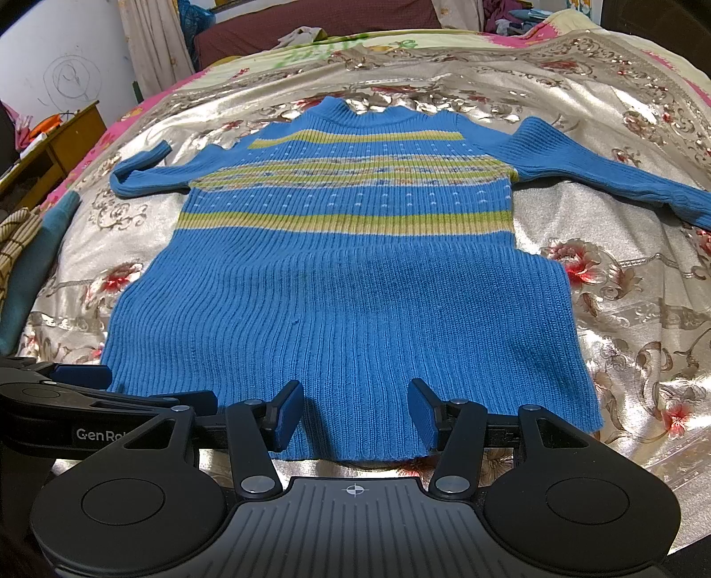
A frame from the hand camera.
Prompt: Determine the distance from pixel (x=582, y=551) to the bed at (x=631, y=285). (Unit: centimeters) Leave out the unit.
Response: 23.9

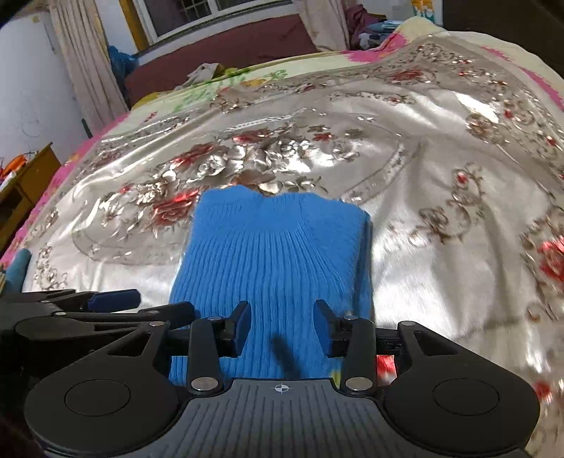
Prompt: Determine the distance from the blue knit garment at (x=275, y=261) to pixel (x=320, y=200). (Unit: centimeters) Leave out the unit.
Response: 9.5

